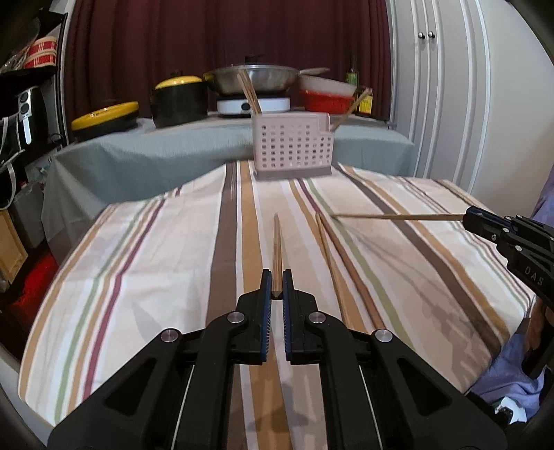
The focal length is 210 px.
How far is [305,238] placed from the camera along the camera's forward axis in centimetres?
30.2

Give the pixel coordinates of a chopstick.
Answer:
[276,249]

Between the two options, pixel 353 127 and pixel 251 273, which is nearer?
pixel 251 273

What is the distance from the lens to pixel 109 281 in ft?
0.69

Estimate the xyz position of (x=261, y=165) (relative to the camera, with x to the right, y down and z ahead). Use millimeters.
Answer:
(-34, -127, 455)

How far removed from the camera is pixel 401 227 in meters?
0.32

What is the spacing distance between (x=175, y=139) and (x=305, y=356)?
0.64 metres

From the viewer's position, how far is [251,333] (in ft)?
0.22

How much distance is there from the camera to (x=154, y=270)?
9.44 inches

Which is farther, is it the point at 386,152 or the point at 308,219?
the point at 386,152

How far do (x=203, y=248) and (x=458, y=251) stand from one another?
411mm

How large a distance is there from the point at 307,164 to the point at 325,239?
9.32 inches

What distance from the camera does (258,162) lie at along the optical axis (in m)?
0.45

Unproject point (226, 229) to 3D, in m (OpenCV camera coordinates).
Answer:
(-0.076, 0.009, 0.321)

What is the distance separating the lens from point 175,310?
0.19 meters

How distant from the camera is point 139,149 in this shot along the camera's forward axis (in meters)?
0.50

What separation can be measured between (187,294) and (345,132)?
0.63m

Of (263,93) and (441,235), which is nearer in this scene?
(441,235)
